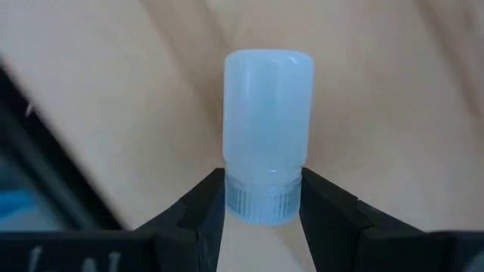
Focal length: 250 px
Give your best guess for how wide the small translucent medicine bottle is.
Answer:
Something like 3.4 cm.
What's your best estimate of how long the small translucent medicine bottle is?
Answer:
Looks like 6.6 cm.
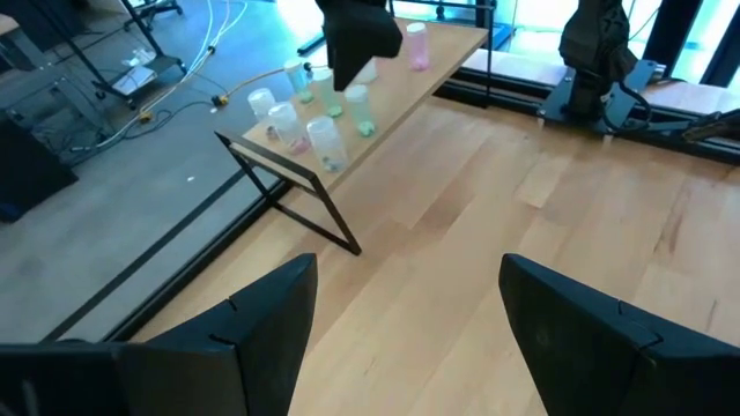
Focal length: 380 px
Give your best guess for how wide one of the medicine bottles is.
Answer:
Something like 3.4 cm.
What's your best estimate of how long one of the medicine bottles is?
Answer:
Looks like 6.9 cm.
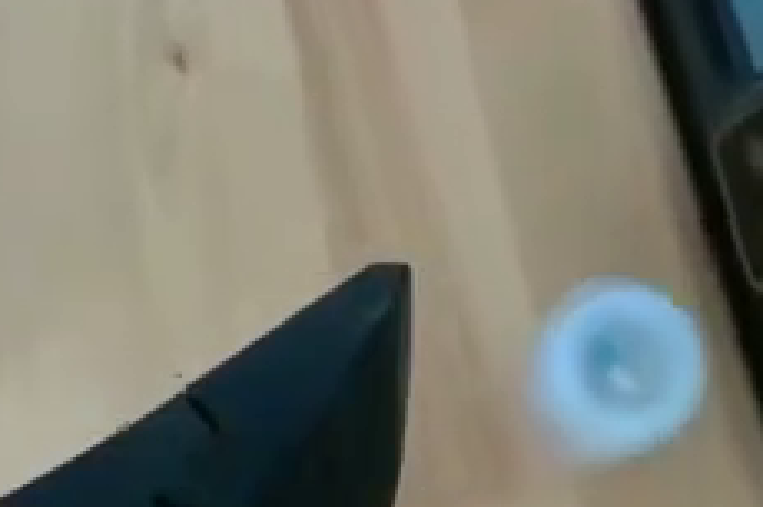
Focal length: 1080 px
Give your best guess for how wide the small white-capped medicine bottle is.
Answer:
Something like 3.4 cm.
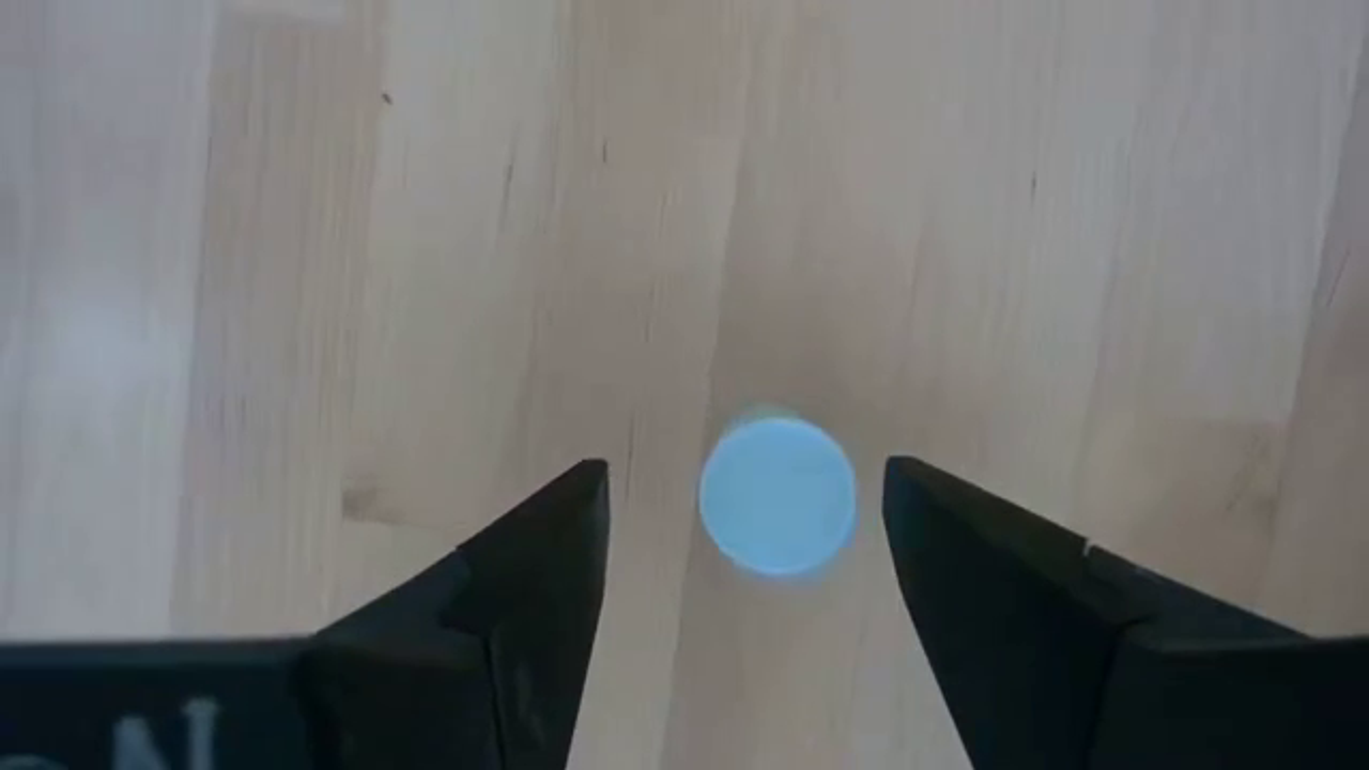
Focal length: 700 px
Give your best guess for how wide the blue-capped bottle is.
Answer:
Something like 2.5 cm.
